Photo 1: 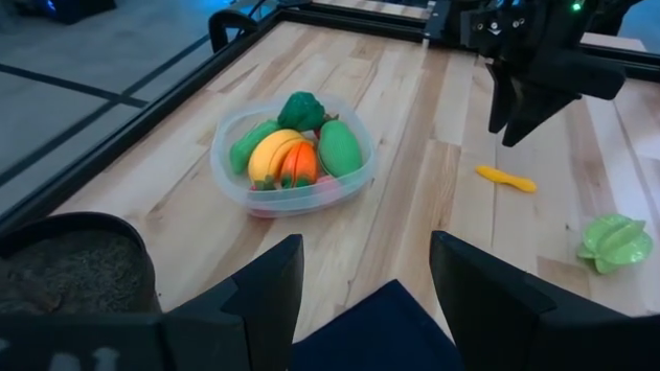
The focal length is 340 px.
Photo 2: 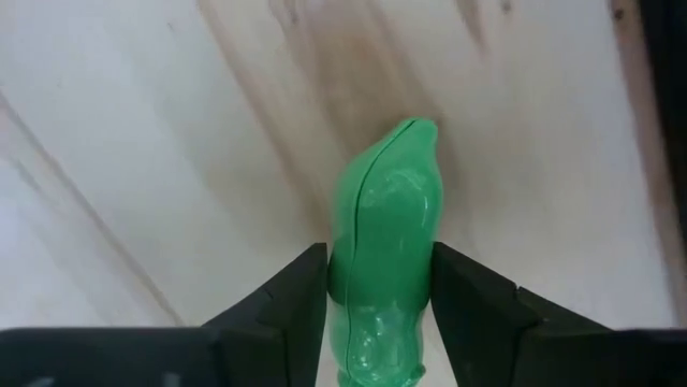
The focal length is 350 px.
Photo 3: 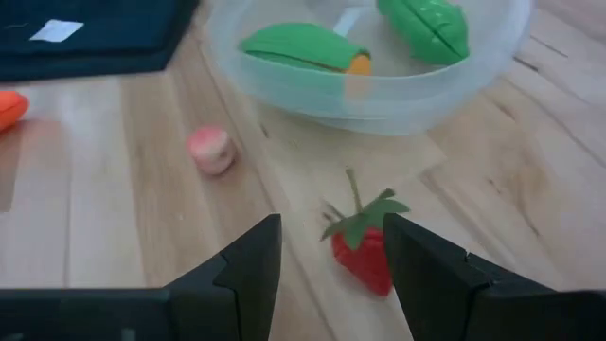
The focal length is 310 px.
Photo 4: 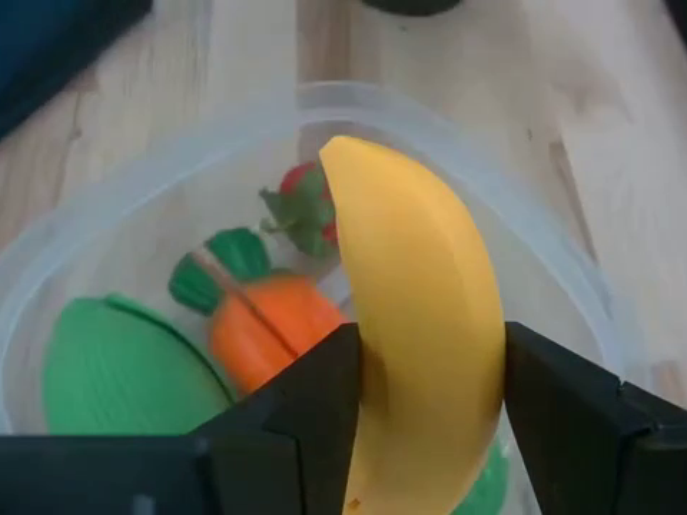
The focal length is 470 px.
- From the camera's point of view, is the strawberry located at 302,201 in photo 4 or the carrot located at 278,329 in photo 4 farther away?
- The strawberry sits farther back.
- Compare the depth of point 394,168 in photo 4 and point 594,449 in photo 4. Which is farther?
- Point 394,168 in photo 4 sits farther back.
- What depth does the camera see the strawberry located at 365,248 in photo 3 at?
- Around 0.123 m.
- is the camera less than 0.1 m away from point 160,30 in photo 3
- no
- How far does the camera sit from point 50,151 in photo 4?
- It's 0.213 m away.
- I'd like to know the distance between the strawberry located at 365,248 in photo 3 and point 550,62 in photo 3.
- Best guess: 0.172 m.
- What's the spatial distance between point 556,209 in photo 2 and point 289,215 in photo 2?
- Close to 0.091 m.
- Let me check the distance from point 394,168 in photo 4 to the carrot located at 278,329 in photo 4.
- About 0.064 m.
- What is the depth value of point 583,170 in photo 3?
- Point 583,170 in photo 3 sits about 0.148 m away.
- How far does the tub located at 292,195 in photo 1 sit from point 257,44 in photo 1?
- The distance is about 0.447 m.
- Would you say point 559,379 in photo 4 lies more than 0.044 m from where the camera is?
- yes
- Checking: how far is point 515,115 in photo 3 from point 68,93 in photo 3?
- I'd say 0.350 m.
